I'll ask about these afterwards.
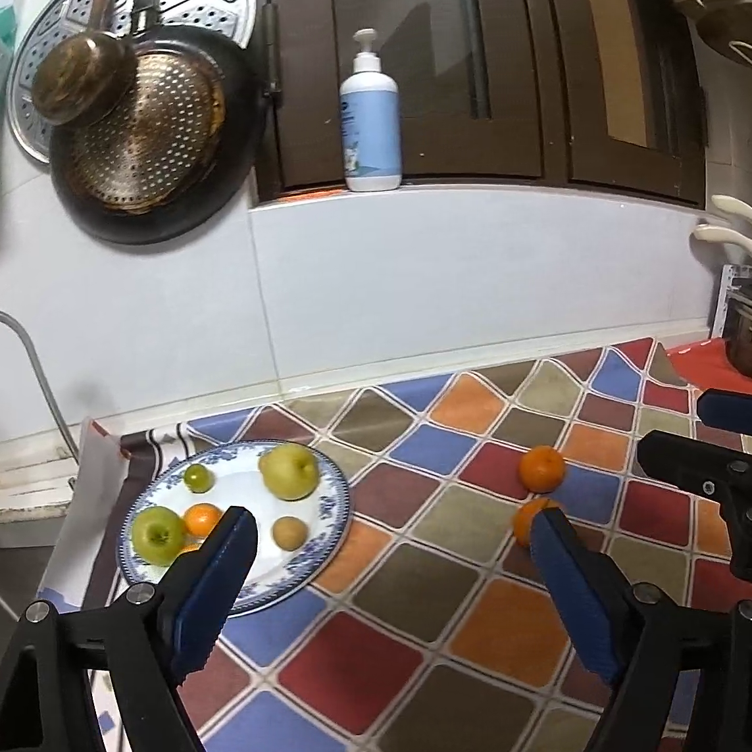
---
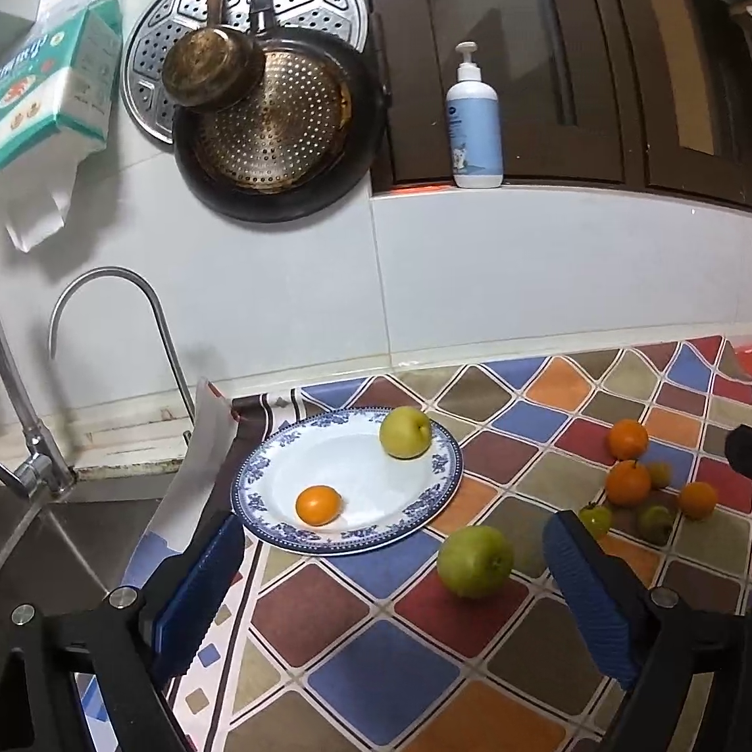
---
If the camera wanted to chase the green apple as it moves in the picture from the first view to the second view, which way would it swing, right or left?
Right
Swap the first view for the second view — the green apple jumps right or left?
Right
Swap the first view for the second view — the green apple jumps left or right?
Right
